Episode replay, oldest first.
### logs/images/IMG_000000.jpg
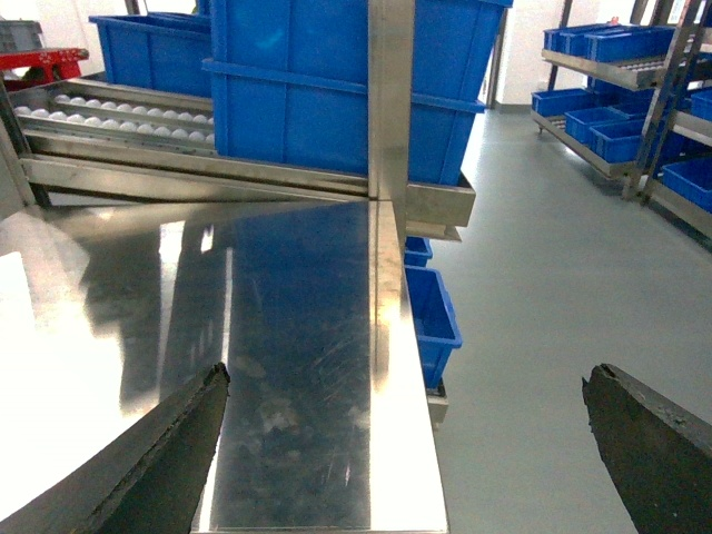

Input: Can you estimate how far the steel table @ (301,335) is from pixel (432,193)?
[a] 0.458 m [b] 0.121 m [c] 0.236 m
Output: a
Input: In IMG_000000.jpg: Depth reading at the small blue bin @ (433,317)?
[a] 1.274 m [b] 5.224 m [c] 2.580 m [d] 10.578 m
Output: a
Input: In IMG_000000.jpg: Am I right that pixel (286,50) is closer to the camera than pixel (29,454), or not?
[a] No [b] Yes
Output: a
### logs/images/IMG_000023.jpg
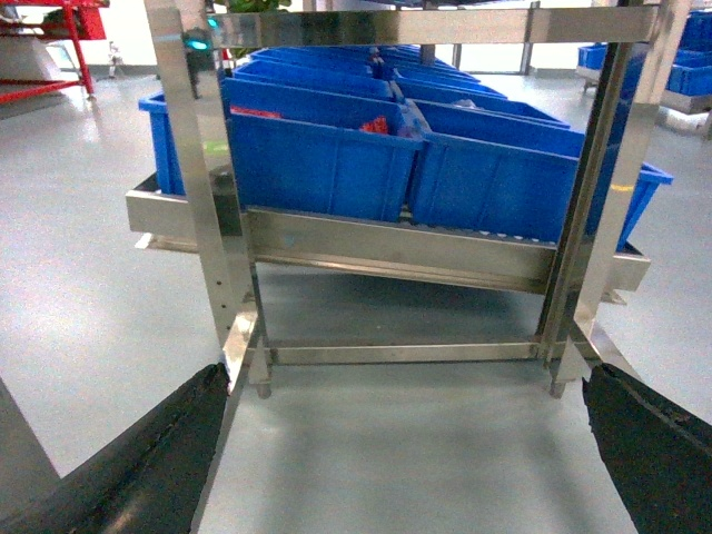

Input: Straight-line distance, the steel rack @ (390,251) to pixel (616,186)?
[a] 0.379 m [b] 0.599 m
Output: a
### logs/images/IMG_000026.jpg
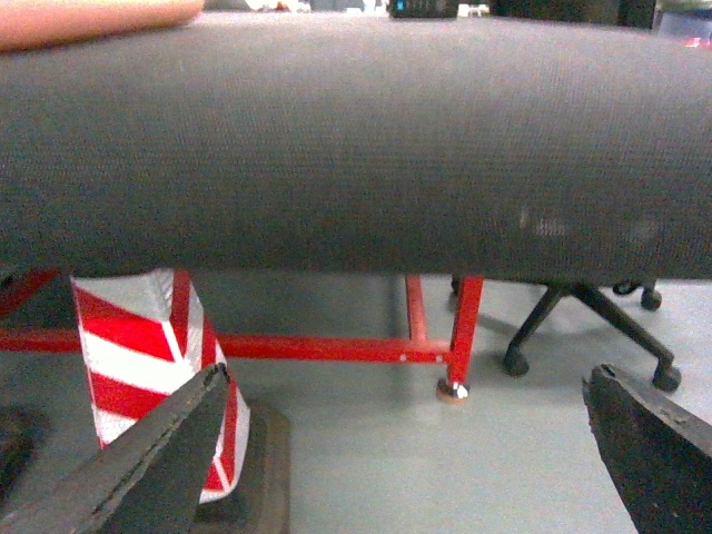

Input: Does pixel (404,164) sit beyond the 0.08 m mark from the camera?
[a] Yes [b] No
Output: a
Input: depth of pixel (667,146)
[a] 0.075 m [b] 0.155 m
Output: b
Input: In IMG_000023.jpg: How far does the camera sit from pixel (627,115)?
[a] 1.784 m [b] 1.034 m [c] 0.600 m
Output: c
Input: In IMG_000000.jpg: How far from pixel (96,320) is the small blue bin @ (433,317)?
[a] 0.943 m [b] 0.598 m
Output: a
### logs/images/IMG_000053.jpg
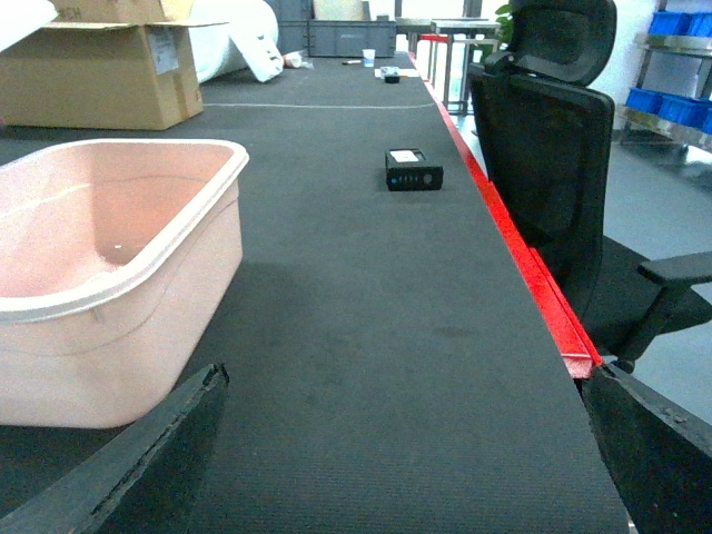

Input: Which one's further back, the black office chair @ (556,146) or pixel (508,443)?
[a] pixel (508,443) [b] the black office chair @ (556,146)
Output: b
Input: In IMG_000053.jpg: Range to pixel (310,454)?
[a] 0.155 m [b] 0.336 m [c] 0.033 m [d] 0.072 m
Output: b
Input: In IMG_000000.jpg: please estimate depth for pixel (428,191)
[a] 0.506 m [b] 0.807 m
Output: b
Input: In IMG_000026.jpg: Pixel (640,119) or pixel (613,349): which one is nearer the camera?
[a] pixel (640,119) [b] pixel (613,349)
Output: a
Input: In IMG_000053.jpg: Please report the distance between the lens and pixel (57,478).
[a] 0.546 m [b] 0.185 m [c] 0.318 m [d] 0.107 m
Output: c
